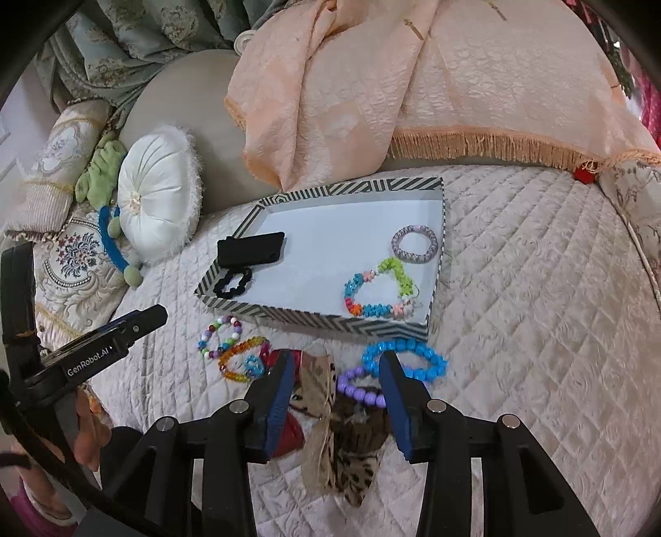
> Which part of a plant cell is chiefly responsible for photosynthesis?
The chloroplast.
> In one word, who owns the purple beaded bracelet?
Unknown.
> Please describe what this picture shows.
A black gripper with blue-lined fingers is positioned above a quilted, cream-coloured seat on which beaded bracelets and pieces of fabric lie in and around a shallow white box, with cushions and a peach fringed cover behind.
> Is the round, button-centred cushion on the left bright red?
No, the round cushion is white.
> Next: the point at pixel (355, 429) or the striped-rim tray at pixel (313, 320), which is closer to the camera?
the point at pixel (355, 429)
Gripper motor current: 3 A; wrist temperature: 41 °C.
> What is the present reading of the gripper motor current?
The gripper motor current is 3 A.
